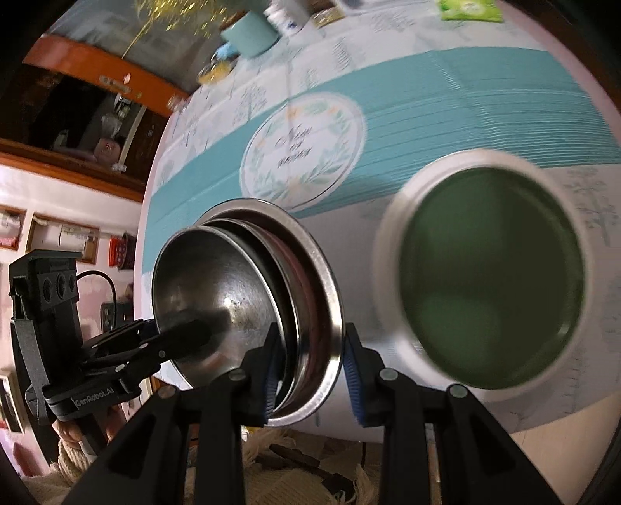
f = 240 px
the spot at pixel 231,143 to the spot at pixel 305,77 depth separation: 6.2 centimetres
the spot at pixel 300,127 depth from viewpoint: 29.5 centimetres
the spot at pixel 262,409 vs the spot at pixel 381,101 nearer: the spot at pixel 262,409
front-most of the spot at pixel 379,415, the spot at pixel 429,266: the spot at pixel 379,415
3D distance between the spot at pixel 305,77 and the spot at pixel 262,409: 44.4 centimetres
